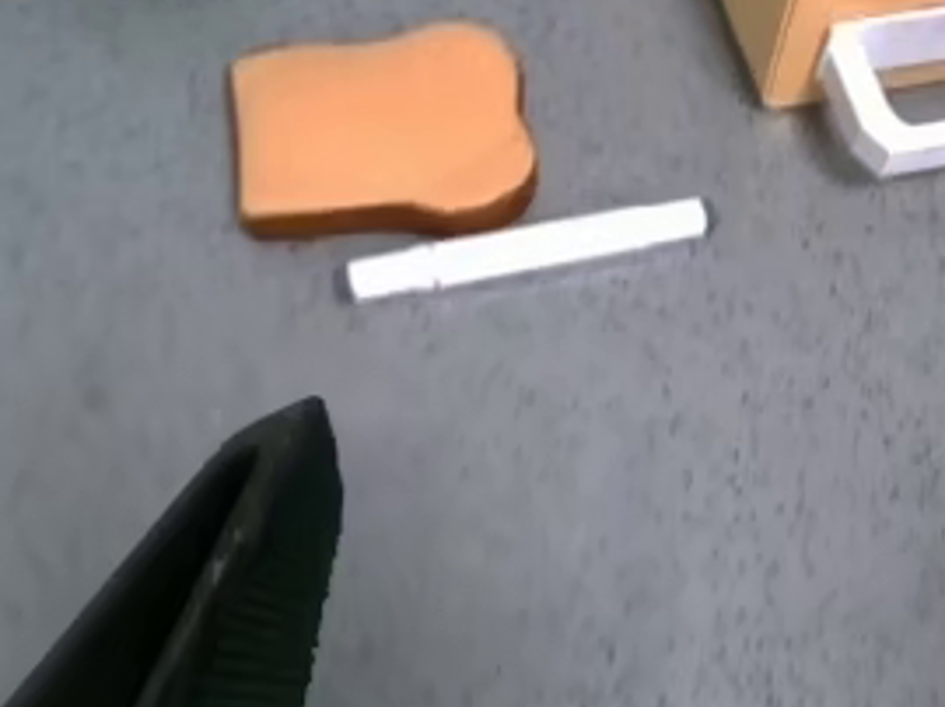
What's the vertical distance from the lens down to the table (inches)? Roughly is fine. around 15 inches
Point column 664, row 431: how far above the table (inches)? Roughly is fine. around 0 inches
